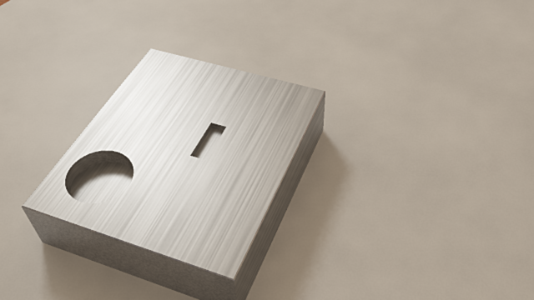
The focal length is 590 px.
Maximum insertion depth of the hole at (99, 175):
1 centimetre
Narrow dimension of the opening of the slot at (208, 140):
1 centimetre
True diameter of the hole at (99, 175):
3 centimetres
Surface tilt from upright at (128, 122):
90°
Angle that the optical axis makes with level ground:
49°
